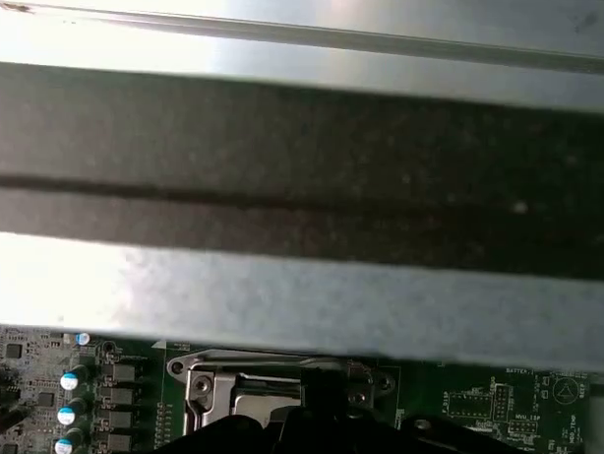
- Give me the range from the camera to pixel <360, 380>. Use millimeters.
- about 169 millimeters
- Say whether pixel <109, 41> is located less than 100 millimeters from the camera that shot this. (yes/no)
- no
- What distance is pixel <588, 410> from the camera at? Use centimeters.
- about 17.7 centimeters
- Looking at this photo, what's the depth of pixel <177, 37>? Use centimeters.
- about 20.3 centimeters
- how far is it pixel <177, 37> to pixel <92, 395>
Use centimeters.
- about 18.0 centimeters
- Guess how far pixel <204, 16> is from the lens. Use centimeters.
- about 20.2 centimeters
